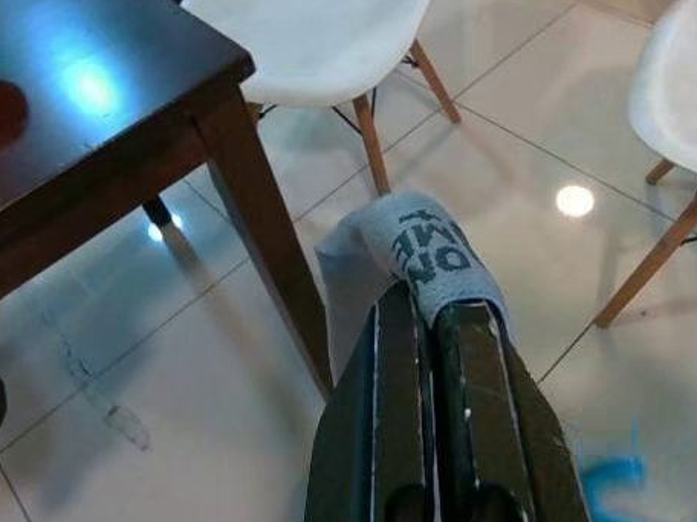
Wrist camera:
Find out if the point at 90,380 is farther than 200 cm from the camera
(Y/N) N
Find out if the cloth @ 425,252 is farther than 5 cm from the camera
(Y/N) Y
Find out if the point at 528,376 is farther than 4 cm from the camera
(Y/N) Y
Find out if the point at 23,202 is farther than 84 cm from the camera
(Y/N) N
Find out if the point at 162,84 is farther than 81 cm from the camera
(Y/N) N
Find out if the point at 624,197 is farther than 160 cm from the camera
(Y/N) N
